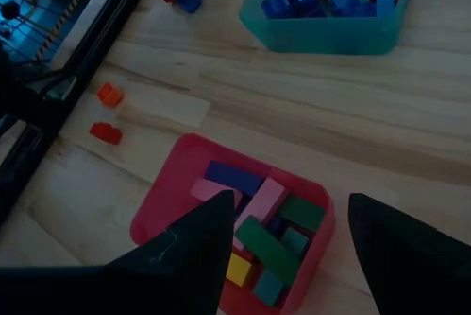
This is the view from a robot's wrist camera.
Prompt: Annotating this image, I draw a line starting at the red block at (103, 131) and ending at the gripper. Does it head right or left?
Response: Right

Prompt: With only the camera's flash as light, would the small yellow plastic brick at (239, 267) receive more flash light than the red block at (103, 131)?
Response: Yes

Prompt: If the image is revealed gradually from the bottom up, which of the small yellow plastic brick at (239, 267) or the red block at (103, 131) appears first?
Response: The small yellow plastic brick

Prompt: Were this image turned on its side counterclockwise, would the red block at (103, 131) be shown above or below the small yellow plastic brick at (239, 267)?
Response: Below

Prompt: If you moved straight from the lens to each object at the same pace, which trip, to the red block at (103, 131) or the small yellow plastic brick at (239, 267), would be quicker?
Response: The small yellow plastic brick

